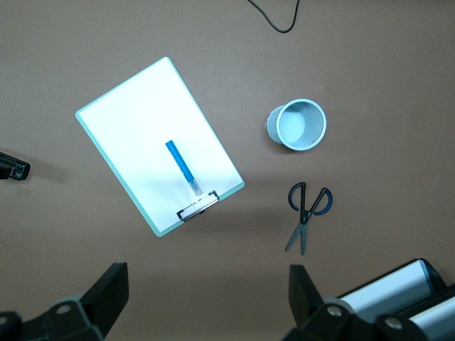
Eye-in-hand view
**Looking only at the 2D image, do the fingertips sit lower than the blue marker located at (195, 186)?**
yes

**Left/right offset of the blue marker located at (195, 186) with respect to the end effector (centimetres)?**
left 5.7 cm

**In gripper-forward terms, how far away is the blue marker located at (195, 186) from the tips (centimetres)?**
approx. 41.4 cm

